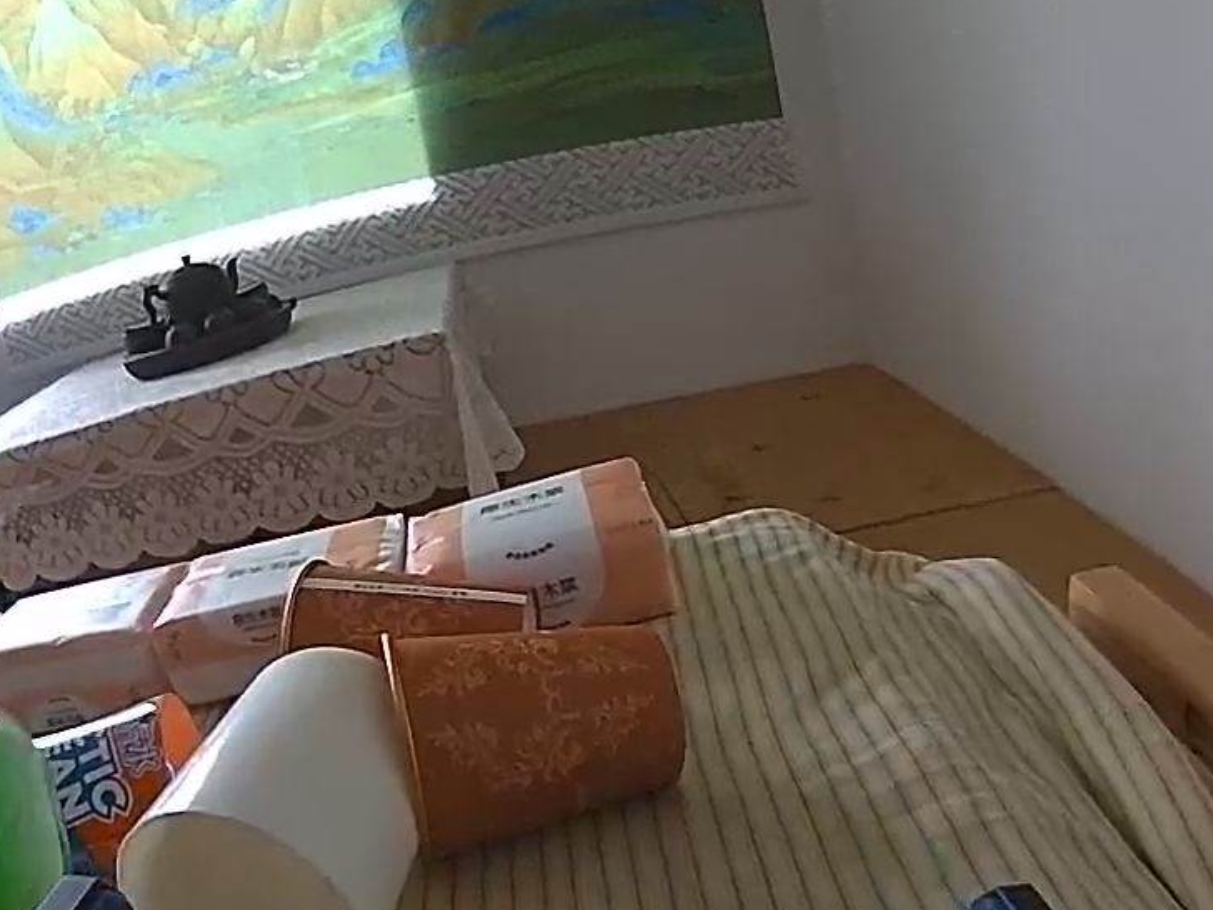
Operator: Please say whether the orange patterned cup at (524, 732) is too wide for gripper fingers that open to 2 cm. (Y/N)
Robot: Y
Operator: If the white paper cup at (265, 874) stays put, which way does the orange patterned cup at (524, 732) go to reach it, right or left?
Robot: left
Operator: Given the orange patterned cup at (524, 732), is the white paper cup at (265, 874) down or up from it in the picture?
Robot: down
